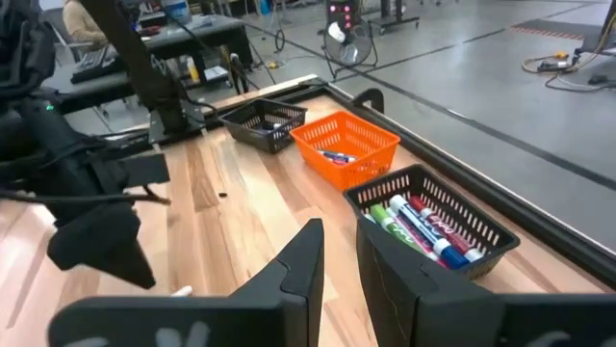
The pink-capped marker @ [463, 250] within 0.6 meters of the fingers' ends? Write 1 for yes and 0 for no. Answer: 1
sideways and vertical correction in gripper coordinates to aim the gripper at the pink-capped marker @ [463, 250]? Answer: 0.150 meters to the right, 0.131 meters down
